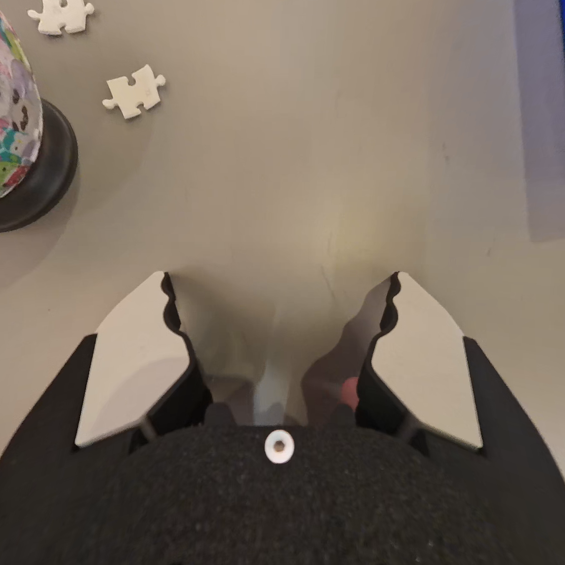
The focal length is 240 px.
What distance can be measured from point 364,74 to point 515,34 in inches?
4.18

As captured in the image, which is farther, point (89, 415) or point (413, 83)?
point (413, 83)

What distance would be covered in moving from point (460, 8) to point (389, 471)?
27.0cm

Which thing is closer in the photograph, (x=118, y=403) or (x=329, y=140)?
(x=118, y=403)

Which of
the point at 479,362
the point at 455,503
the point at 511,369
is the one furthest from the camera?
the point at 511,369

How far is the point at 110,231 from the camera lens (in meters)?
0.140

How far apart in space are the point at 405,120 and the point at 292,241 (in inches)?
4.20

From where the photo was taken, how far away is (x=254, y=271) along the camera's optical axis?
0.138 m

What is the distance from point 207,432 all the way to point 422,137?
0.189m

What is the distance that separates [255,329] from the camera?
13.4 centimetres

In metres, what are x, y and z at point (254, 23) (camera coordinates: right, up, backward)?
(-0.018, 0.173, -0.158)

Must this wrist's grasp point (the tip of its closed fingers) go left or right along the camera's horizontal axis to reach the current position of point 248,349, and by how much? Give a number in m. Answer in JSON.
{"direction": "left", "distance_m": 0.018}

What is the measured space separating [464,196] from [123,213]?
0.677ft

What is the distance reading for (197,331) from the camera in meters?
0.133

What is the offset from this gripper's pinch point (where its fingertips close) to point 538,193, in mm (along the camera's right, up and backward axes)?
(156, 45, -1)

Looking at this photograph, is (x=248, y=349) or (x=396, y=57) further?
(x=396, y=57)

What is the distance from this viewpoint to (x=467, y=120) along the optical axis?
0.150 metres

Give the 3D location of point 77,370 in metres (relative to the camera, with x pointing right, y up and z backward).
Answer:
(-0.059, -0.025, -0.068)

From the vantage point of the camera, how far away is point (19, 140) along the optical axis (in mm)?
104

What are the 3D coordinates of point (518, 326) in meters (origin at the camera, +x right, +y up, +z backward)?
(0.133, -0.025, -0.134)

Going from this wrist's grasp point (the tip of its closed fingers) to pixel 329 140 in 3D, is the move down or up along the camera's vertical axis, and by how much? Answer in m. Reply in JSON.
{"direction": "up", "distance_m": 0.079}

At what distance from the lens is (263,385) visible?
130 millimetres

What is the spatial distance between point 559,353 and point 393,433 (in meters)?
0.141

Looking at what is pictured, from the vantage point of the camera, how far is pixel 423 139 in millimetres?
149

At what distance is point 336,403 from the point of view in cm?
12.9

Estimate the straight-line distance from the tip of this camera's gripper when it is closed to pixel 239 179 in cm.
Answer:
5.9

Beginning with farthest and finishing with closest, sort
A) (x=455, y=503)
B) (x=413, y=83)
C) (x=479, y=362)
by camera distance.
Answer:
(x=413, y=83) > (x=479, y=362) > (x=455, y=503)
